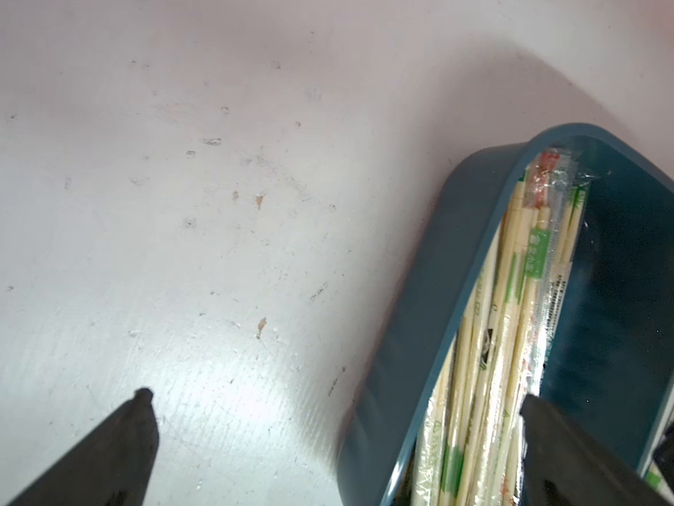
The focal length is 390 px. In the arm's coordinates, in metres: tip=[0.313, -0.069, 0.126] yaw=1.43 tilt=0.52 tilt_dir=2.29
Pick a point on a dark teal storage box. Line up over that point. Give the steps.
Dark teal storage box: at (640, 258)
Spot straight below the gripper: (256, 291)
Offset right in the image: about 0.244 m
Offset up in the image: about 0.003 m
Image right, in the arm's axes = (cos(yaw), sin(yaw)) = (cos(1.43), sin(1.43)) = (0.140, 0.990)
Image up, in the arm's axes = (-sin(yaw), cos(yaw)) = (-0.990, 0.140)
Move = offset right * image right + offset up * image up = 0.244 * (0.140, 0.990) + 0.003 * (-0.990, 0.140) = (0.031, 0.242) m
Goal = tip + move = (0.313, -0.069) + (0.031, 0.242) = (0.344, 0.173) m
Length of the move = sqrt(0.031^2 + 0.242^2) = 0.244 m
Lined up already (within 0.02 m)? 0.244 >= 0.02, so no
